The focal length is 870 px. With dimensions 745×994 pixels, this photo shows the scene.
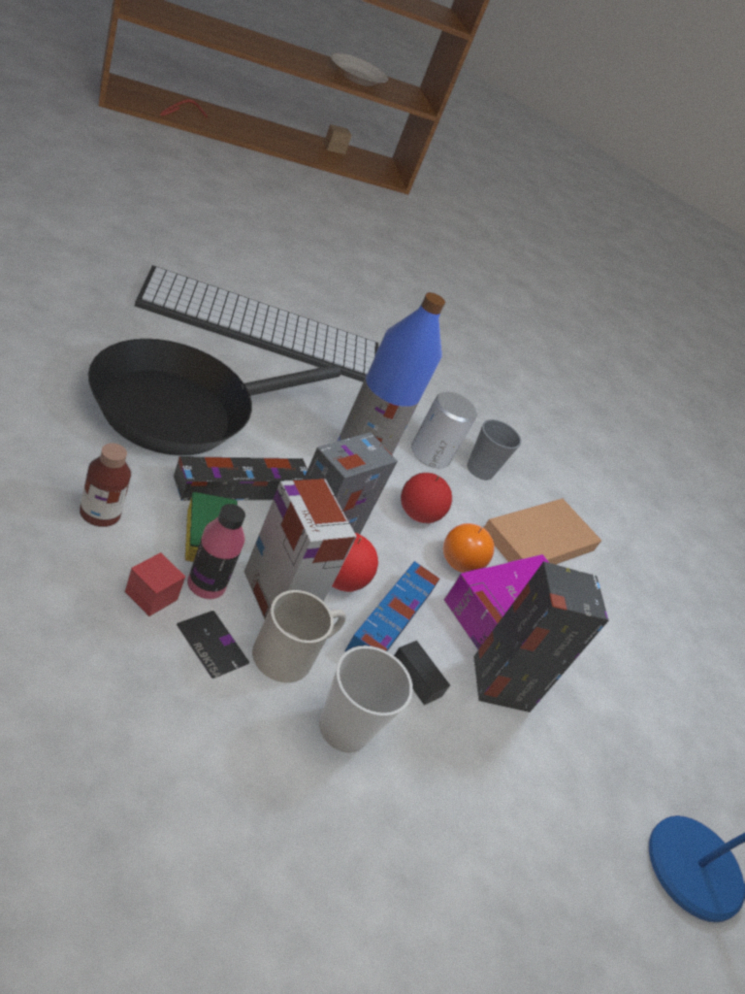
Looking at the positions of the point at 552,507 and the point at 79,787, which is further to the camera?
the point at 552,507

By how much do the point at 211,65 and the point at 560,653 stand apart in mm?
2049

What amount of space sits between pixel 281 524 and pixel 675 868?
0.617 meters

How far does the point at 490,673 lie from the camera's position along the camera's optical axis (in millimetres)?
1115

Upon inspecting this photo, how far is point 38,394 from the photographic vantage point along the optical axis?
1.237 meters

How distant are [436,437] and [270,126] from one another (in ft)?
4.025

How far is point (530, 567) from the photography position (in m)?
1.264

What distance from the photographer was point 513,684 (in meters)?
1.104

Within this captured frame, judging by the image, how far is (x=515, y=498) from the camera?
1.477 metres

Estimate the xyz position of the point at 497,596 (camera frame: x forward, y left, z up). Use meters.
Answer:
(1.193, -0.170, -0.136)

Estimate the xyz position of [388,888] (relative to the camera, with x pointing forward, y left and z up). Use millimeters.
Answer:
(904, -17, -405)

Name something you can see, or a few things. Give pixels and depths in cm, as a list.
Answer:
- box (299, 543): 100.4 cm
- keyboard (255, 323): 154.0 cm

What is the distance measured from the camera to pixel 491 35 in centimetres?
329.7

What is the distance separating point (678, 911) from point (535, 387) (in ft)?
3.410

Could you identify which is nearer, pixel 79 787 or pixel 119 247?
pixel 79 787

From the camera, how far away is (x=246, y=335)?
1508mm

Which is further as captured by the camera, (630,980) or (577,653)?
(577,653)

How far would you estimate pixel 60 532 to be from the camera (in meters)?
1.078
